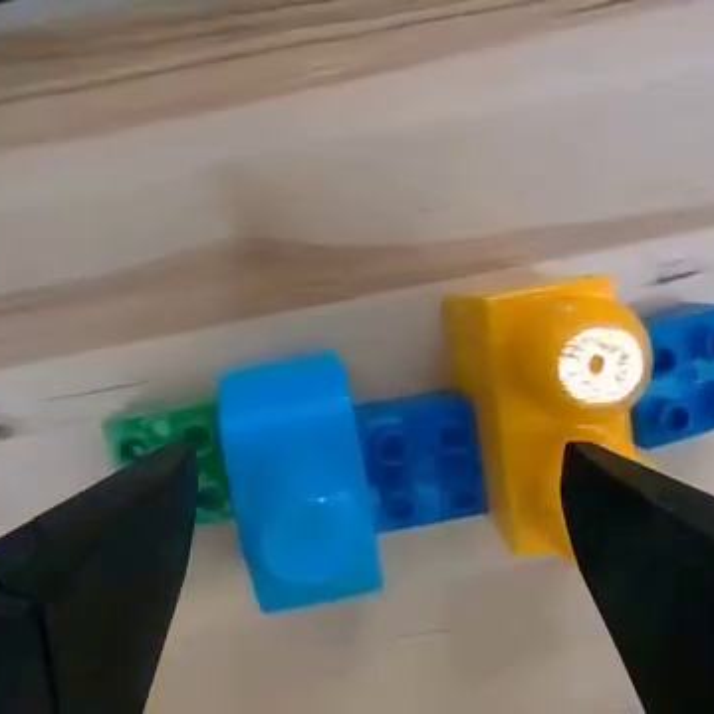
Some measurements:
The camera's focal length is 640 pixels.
Name the horizontal direction in the image that the yellow block at x=532, y=405 should be moved to align with the gripper. Answer: left
To close up the space between the gripper and the light blue block at x=300, y=476, which way should the gripper move sideways? Answer: left
is the darker blue block at x=417, y=457 sitting to the left of the fingers? Answer: no
